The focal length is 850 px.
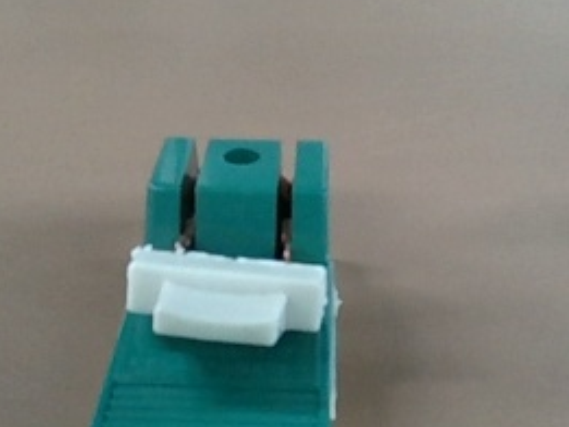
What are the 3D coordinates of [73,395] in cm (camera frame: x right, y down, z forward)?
(-5.1, 4.4, 19.9)

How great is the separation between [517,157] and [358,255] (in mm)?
95

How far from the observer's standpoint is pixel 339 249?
0.849 ft

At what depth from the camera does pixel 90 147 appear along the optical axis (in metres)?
0.322

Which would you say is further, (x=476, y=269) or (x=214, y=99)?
(x=214, y=99)

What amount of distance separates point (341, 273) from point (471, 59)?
0.201 meters

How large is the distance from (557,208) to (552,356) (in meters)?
0.082

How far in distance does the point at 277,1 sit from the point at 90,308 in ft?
1.010

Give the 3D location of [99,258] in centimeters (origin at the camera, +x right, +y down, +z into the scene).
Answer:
(-5.6, 1.4, 25.3)

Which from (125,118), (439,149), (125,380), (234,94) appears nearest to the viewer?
(125,380)

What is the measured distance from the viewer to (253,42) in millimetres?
429

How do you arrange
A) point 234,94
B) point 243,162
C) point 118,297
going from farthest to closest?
point 234,94
point 118,297
point 243,162

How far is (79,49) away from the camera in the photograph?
42.1cm

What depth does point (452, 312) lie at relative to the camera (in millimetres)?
231

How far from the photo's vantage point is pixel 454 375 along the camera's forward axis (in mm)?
208

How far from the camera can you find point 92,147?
0.322 metres

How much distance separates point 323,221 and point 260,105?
175 mm

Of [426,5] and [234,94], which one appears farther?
[426,5]

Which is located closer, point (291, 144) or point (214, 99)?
point (291, 144)

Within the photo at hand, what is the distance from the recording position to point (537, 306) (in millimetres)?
234

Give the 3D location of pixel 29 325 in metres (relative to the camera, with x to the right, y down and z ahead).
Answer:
(-0.068, 0.030, 0.223)

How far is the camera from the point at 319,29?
0.448m
